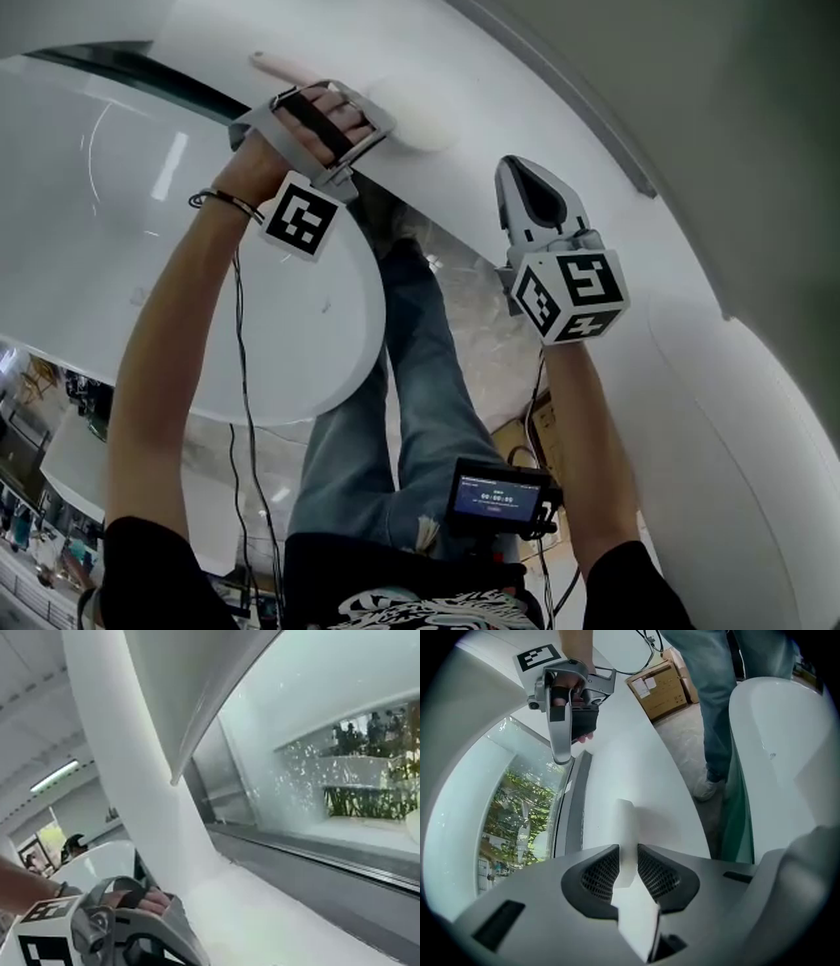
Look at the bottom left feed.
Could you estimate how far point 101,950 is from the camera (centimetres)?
About 17.0 centimetres.
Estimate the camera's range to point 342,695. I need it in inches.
Estimated at 14.0 inches.
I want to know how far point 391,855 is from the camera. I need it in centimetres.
Around 24.0 centimetres.
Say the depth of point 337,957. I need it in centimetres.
The camera is 16.3 centimetres from point 337,957.
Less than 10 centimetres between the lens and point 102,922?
no
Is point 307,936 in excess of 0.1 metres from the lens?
yes
